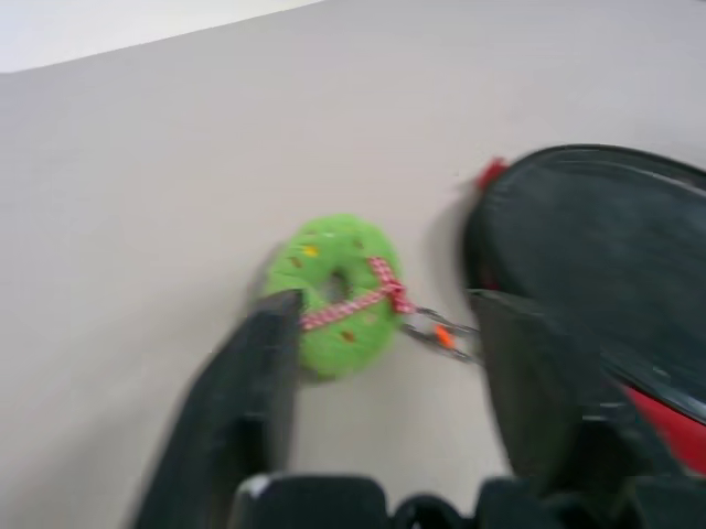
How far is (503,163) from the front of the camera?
24.7 cm

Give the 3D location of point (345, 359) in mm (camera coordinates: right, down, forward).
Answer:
(-3, 34, 161)

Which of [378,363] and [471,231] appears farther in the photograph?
[471,231]

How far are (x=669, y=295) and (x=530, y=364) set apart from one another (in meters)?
0.160

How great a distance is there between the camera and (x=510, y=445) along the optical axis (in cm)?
8.1

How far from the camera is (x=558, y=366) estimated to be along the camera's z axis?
7.0 centimetres

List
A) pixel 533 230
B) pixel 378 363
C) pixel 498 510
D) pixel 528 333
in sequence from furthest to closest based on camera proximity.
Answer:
pixel 533 230 > pixel 378 363 > pixel 528 333 > pixel 498 510

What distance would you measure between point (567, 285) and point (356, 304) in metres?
0.095

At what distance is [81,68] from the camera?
0.324 m

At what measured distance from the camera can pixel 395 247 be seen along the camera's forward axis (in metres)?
0.211

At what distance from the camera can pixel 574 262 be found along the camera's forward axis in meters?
0.200

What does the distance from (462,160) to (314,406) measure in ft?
0.581

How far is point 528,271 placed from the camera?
0.631ft

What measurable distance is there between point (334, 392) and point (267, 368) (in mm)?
91

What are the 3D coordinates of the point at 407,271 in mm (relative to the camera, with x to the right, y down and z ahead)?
(25, 2, 202)

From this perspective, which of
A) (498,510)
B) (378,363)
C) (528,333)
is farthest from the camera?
(378,363)

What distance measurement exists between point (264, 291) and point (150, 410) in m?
0.064

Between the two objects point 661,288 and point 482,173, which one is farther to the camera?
point 482,173

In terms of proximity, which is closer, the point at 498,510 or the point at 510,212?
the point at 498,510

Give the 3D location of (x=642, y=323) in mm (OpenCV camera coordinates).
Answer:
(121, 24, 180)

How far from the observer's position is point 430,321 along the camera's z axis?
0.182m

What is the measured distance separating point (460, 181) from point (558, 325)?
18.1cm

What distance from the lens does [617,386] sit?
6.7 cm
